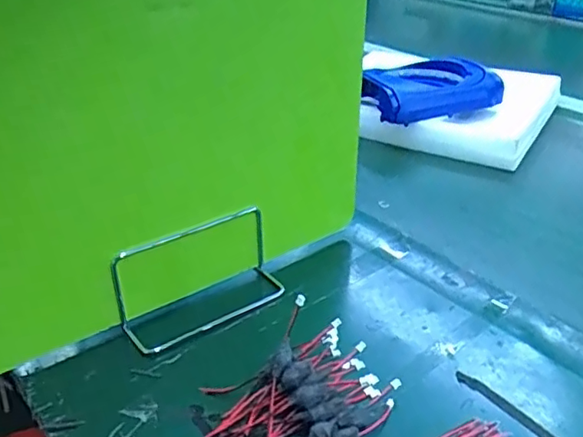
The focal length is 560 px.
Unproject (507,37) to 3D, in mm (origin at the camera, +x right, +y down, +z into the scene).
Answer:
(539, -453, 1407)

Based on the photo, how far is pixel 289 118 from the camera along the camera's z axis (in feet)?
1.465

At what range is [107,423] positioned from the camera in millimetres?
413

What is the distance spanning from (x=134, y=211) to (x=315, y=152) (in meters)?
0.174

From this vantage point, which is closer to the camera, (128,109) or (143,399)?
(128,109)

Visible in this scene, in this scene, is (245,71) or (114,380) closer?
(245,71)

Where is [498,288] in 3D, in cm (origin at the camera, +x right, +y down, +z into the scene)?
(20.0, 6.8, 54.7)

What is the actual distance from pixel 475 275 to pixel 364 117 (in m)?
0.316

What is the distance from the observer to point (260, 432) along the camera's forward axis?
1.315 feet

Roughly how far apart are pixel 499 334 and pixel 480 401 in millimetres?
81

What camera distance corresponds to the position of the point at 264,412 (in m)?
0.408

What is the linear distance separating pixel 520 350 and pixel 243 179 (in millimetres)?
277

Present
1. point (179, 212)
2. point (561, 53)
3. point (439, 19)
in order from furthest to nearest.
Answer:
1. point (439, 19)
2. point (561, 53)
3. point (179, 212)

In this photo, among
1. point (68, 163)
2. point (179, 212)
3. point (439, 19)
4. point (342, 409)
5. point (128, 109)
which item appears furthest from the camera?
point (439, 19)

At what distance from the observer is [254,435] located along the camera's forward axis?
400 millimetres

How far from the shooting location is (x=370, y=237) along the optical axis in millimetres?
613

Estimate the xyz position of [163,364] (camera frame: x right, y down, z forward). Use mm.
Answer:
(-105, 120, 465)

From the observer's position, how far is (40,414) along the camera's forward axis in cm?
41.6

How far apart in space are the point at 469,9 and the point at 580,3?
24.7 centimetres

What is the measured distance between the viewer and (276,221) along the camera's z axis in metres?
0.596

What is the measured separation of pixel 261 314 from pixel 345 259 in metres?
0.127

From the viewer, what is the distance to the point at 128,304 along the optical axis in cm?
59.1
